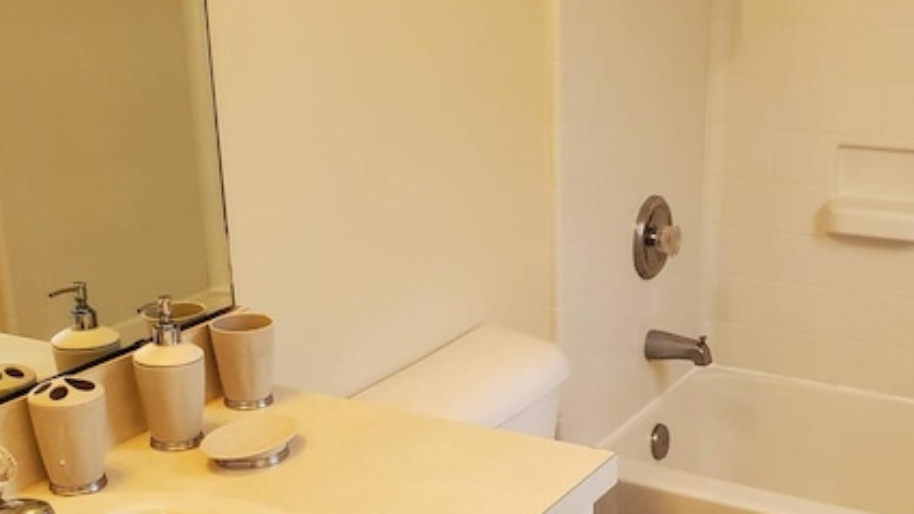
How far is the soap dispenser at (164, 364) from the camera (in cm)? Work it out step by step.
Edges: (166, 296), (171, 451)
Physical span ≈ 17.9 cm
Span in the image = sqrt((171 - 166)^2 + (451 - 296)^2) = 155 px
Focal length ≈ 1450 px
Distance = focal length * physical span / span in the image = 1450 * 17.9 / 155 = 167.5 cm
